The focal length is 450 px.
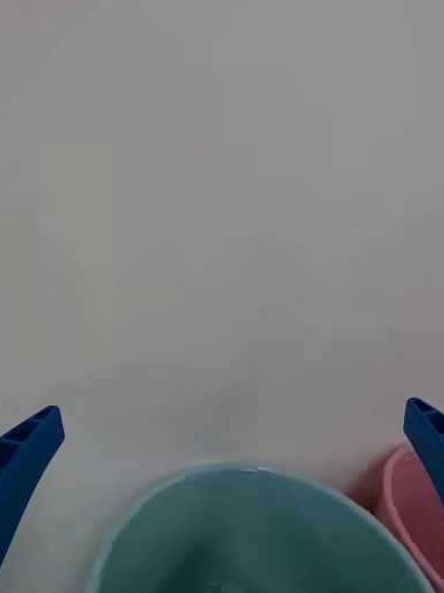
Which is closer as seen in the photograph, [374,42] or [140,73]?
[140,73]

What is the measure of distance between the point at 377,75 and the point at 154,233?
13.3 cm

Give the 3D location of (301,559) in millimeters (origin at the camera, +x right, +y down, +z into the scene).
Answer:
(50, 163, 278)

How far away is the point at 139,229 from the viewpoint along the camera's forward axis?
0.21m

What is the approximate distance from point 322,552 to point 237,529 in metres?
0.05

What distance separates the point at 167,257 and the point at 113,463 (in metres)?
0.12

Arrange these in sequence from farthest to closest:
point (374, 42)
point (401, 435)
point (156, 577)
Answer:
point (401, 435) > point (156, 577) > point (374, 42)

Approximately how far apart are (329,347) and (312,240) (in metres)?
0.07

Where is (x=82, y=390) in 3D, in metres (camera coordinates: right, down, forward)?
(-0.070, 0.047, 0.228)

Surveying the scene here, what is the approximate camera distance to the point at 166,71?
187 millimetres

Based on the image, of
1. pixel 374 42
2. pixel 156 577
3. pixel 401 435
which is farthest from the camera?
pixel 401 435

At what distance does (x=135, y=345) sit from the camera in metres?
0.23

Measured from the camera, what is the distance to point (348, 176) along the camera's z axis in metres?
0.23

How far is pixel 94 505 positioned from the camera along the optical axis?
258 mm

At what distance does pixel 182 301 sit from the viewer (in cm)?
22.6

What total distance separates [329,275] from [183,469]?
14.2 centimetres

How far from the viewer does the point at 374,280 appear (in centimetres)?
25.9

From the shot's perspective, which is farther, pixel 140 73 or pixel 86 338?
pixel 86 338

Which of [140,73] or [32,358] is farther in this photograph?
[32,358]

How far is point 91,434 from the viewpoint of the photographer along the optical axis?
240mm

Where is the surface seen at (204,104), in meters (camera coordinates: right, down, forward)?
(-0.007, -0.084, 0.195)

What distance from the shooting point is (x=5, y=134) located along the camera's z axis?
0.18 metres

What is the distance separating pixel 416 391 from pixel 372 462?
0.06 meters
